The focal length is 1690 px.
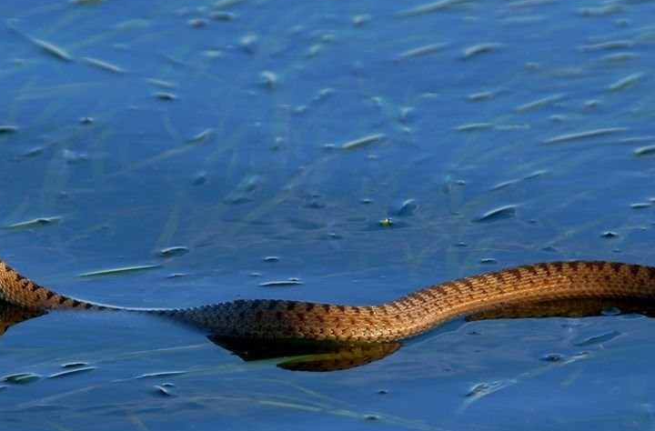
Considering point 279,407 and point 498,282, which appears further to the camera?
point 498,282

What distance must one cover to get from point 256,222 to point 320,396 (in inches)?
108

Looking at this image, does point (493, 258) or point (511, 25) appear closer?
point (493, 258)

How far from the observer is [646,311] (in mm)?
10469

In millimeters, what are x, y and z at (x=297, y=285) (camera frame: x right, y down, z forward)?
(-188, 444, 10802)

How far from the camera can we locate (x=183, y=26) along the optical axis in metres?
15.0

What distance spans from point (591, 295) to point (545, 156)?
216 centimetres

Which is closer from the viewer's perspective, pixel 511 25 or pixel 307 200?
pixel 307 200

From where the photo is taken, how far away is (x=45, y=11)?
15.3 m

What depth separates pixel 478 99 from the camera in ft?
44.9

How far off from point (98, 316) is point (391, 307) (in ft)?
5.87

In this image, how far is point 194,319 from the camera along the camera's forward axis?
10142mm

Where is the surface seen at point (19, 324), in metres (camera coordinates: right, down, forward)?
(-1.89, 0.67, 10.30)

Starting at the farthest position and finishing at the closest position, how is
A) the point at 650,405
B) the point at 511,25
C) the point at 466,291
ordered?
the point at 511,25
the point at 466,291
the point at 650,405

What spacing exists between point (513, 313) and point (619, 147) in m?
2.86

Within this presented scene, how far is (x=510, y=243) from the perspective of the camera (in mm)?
11431

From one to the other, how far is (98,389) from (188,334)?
3.30ft

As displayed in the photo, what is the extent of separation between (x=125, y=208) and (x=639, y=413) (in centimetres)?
447

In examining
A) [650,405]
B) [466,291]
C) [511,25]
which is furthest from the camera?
[511,25]

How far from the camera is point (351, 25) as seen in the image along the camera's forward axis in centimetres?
1506

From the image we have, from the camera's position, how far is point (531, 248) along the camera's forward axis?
11335mm

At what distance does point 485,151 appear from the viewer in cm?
1278

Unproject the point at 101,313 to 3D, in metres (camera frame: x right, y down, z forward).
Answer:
(-1.39, 0.60, 10.34)
